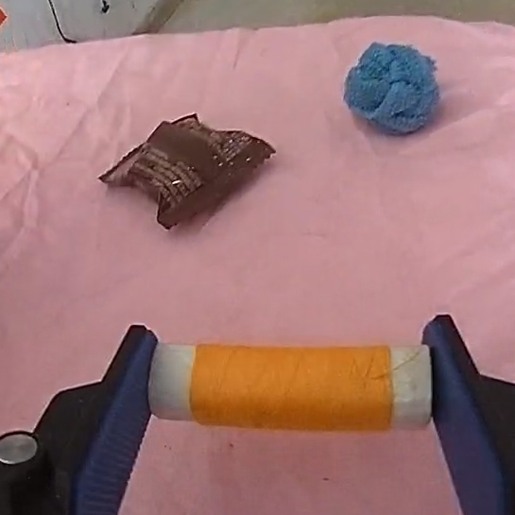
Question: width of the blue ball more than 2 cm? Answer yes or no.
Answer: Yes.

Question: answer left or right: which way must the blue ball move to be horizontally centred in the image?
Answer: Left.

Question: In this wrist-camera shot, is the brown wrapper to the right or the left of the blue ball?
Answer: Left.

